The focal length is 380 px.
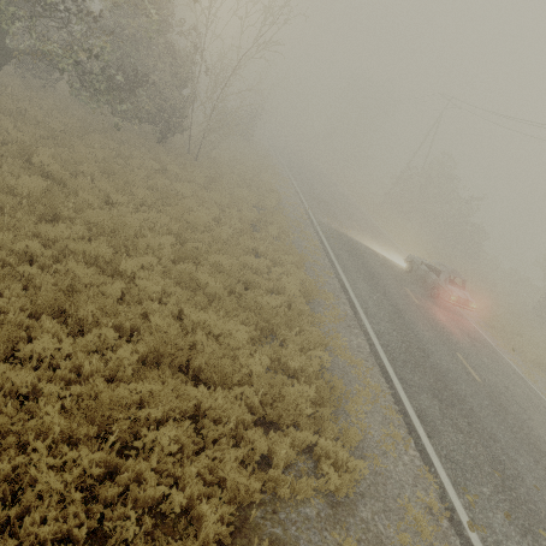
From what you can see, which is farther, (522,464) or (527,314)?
(527,314)

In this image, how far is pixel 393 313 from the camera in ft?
45.4

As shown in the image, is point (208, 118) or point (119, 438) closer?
point (119, 438)

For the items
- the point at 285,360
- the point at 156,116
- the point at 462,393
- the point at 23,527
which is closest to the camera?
the point at 23,527

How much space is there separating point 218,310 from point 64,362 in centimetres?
373

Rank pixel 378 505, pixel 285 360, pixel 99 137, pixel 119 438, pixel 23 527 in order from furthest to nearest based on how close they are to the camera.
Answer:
pixel 99 137 → pixel 285 360 → pixel 378 505 → pixel 119 438 → pixel 23 527

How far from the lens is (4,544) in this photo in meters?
3.63

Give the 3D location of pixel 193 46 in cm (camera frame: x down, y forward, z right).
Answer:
(-1089, 1980, -386)

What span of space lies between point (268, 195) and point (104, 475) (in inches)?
716

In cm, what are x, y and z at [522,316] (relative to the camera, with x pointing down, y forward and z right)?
(277, 2344, 1538)

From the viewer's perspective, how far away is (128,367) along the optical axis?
6.33m

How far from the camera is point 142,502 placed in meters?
4.48

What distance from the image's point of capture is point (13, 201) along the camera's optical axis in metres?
9.07

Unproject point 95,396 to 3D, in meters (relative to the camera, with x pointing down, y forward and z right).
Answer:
(1.84, 5.57, -2.63)

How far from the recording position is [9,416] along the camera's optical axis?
15.5 feet

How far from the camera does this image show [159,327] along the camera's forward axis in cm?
740

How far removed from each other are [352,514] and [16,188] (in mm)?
10560

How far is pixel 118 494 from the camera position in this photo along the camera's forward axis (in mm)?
4538

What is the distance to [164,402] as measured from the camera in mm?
5589

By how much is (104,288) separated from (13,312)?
1.66 m

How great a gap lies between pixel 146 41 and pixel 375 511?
21.4 metres

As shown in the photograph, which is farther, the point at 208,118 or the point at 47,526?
the point at 208,118
